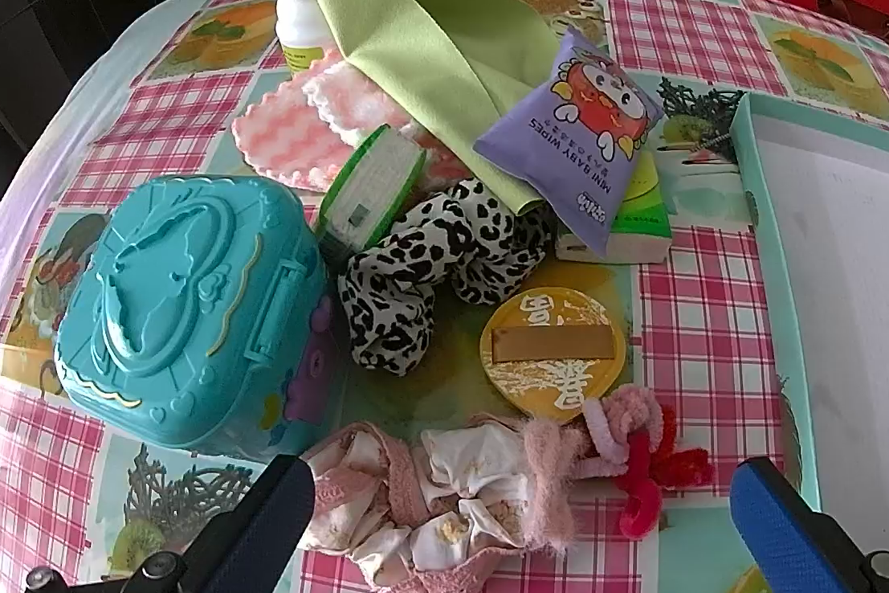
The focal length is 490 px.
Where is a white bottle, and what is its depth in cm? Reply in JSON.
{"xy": [295, 2], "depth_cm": 18.2}
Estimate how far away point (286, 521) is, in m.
0.09
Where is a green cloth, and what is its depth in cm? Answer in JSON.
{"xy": [426, 39], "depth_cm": 18.6}
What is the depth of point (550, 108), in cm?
17.2
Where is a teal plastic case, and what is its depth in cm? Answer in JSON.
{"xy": [182, 314], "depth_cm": 10.2}
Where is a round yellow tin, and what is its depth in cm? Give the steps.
Pixel: (553, 345)
Edge pixels: (499, 390), (605, 308)
Size in the image = √((605 − 499)² + (390 − 308)²) = 134 px
True size ≈ 5.0 cm
Distance = focal length × true size ÷ size in the image = 490 × 5.0 ÷ 134 = 18.3 cm
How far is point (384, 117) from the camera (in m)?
0.18
